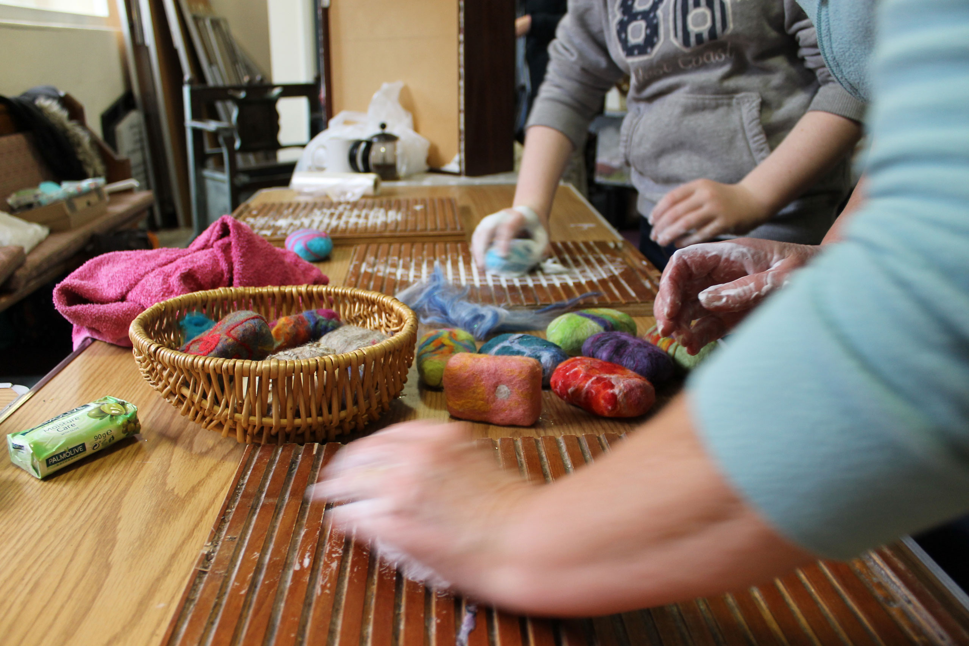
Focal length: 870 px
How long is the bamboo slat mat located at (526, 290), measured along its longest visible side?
Maybe 38.9 cm.
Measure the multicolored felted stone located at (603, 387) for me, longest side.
Around 9.0 cm long.
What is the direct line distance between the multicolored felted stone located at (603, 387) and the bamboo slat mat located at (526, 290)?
Close to 33.3 cm.
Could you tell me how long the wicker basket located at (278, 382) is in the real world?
close to 21.4 cm
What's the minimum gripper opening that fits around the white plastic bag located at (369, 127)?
23.3 cm or so.
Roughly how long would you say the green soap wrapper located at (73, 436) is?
I make the green soap wrapper located at (73, 436) about 10.5 cm.
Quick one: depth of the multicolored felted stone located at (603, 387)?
73.4 cm or so.
